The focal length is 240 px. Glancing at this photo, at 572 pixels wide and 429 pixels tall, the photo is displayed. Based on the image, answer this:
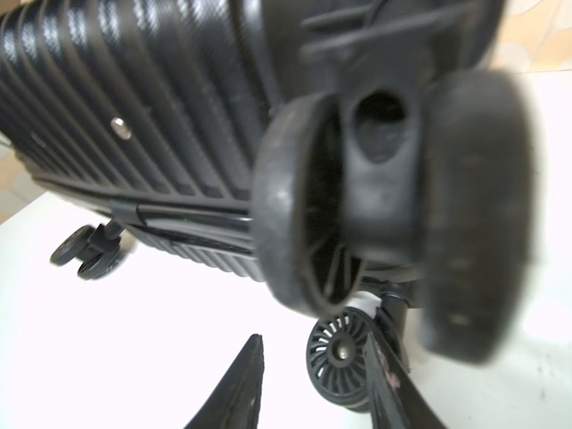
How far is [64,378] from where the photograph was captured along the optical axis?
24.9 centimetres

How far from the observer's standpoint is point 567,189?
0.215 meters

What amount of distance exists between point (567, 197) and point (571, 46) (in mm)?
323

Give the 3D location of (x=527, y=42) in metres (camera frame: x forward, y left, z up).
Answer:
(0.358, -0.398, 0.264)

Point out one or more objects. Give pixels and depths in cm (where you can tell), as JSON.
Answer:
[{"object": "small spoked wheel", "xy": [338, 356], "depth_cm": 15.7}, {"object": "large blurred caster", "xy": [388, 186]}, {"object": "zipper track", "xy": [191, 218]}]

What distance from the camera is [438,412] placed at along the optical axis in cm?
14.9

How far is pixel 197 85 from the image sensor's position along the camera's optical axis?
0.092 m

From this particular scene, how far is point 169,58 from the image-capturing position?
0.090 meters

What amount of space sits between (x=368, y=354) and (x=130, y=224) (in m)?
0.205

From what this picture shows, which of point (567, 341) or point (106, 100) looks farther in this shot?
point (567, 341)

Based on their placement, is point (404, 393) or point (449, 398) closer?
point (404, 393)

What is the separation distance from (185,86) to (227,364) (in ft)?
0.658

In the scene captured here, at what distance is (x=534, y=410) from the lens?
0.135 meters

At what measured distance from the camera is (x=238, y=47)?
78 mm

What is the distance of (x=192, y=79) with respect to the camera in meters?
0.091

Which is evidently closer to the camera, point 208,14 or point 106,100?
point 208,14

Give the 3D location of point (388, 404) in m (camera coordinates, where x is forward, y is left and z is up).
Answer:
(0.066, -0.029, -0.050)

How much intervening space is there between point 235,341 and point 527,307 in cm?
23.6
